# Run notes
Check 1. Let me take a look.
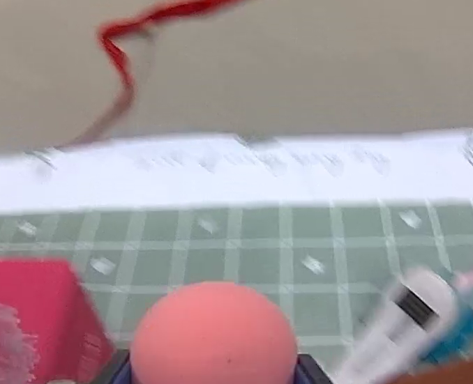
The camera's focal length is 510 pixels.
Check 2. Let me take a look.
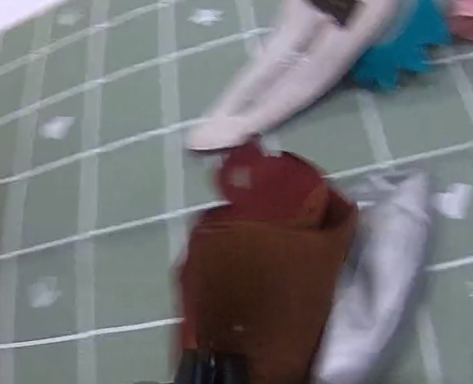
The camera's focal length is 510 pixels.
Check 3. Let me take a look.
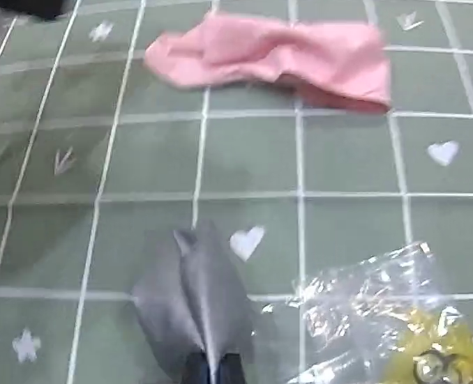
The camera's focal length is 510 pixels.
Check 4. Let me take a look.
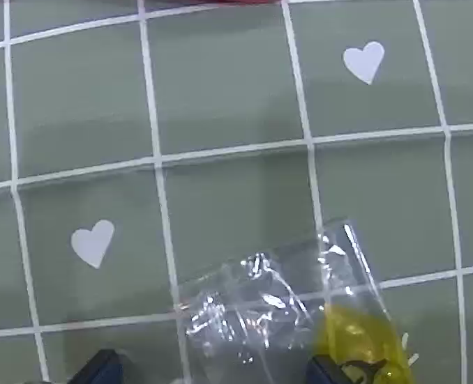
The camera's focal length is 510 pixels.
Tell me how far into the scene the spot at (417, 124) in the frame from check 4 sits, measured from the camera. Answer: 17.3 cm
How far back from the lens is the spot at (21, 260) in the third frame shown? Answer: 23.1 cm
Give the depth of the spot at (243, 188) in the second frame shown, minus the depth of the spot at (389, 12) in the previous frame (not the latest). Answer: -6.9 cm
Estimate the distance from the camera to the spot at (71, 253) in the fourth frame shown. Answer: 16.8 cm
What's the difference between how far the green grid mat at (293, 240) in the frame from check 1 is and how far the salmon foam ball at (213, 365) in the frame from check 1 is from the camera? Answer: 34.6 cm
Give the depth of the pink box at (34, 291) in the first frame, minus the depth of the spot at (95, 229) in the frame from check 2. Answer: 5.5 cm
